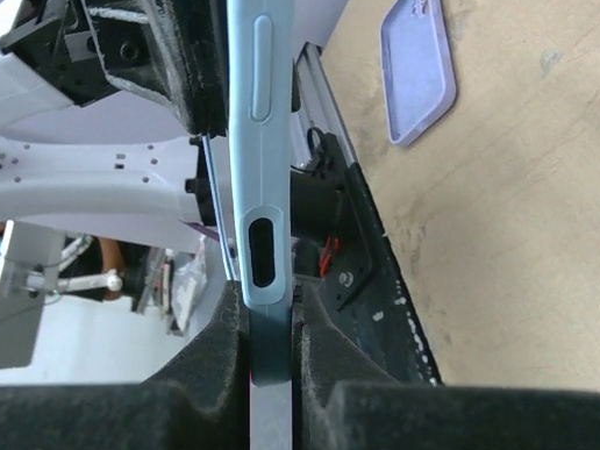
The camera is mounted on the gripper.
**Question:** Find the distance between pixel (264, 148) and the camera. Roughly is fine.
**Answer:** 9 centimeters

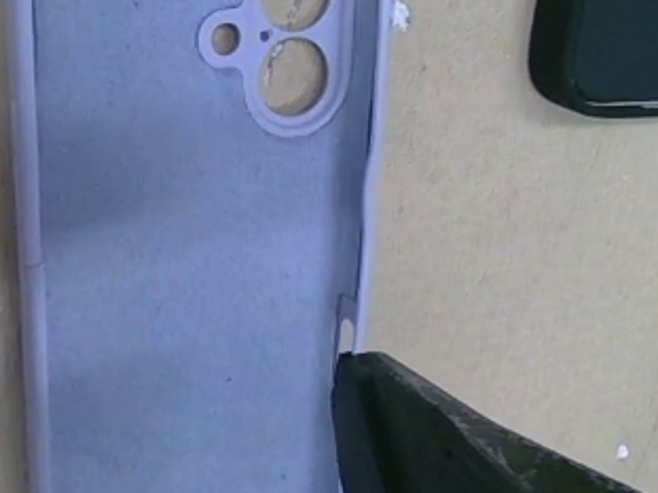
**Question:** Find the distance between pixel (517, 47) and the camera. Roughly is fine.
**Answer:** 22 centimeters

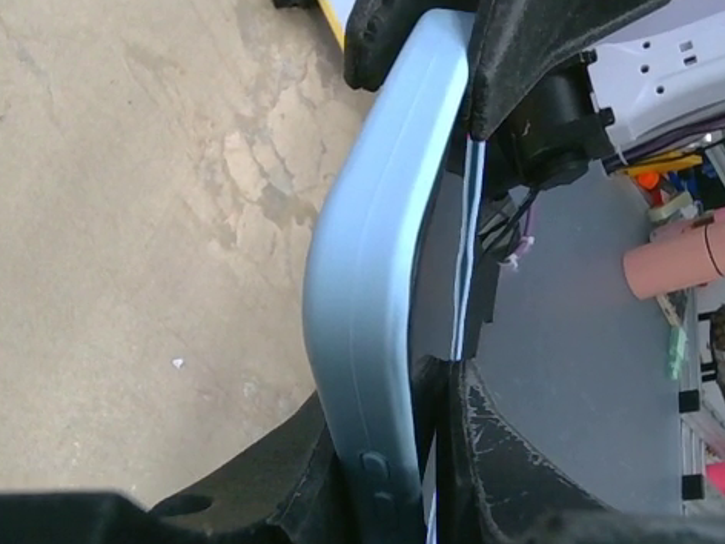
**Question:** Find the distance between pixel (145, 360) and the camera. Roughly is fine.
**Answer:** 34 centimeters

